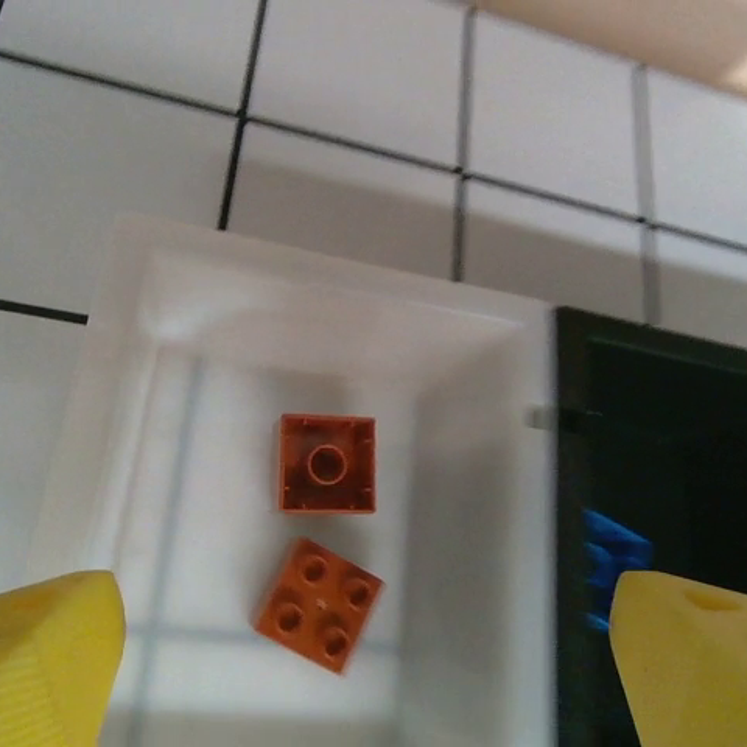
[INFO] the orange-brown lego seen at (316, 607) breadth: 3.1 cm
